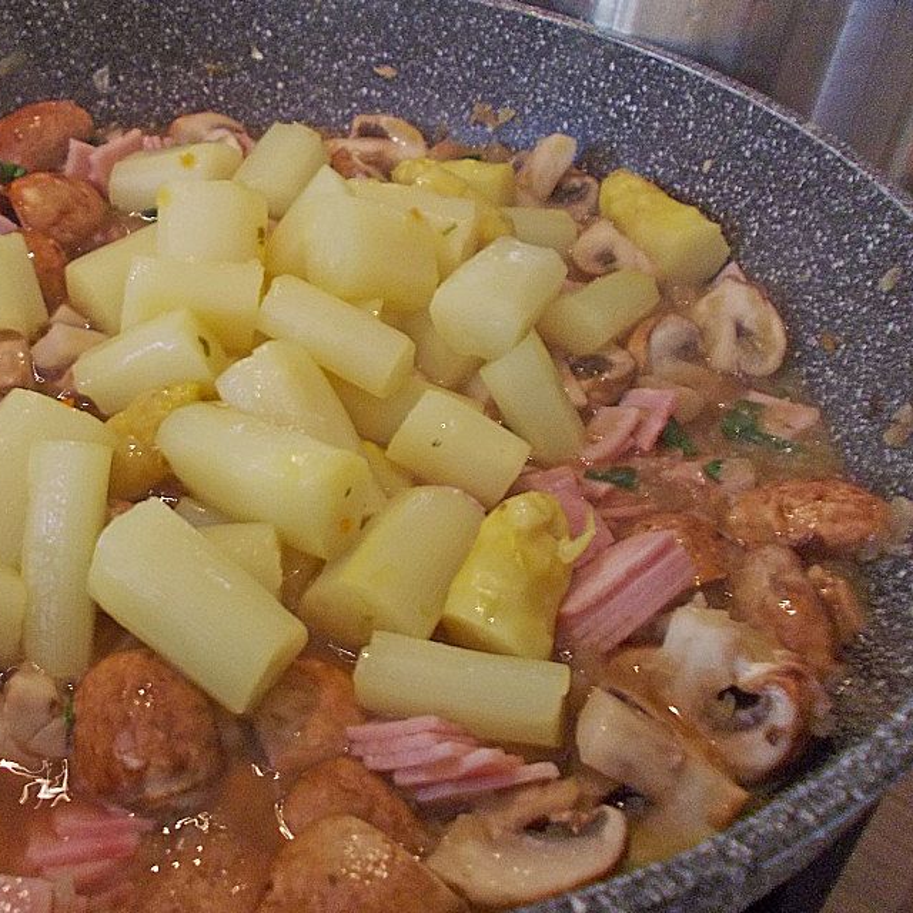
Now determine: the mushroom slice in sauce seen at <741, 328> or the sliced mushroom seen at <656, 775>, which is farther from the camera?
The mushroom slice in sauce
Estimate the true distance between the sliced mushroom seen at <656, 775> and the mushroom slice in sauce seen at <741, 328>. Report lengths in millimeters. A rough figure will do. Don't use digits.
One hundred forty-two millimetres
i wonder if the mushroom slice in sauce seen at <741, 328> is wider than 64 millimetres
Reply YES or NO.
NO
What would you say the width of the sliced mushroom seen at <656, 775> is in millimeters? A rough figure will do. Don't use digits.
Twenty-four millimetres
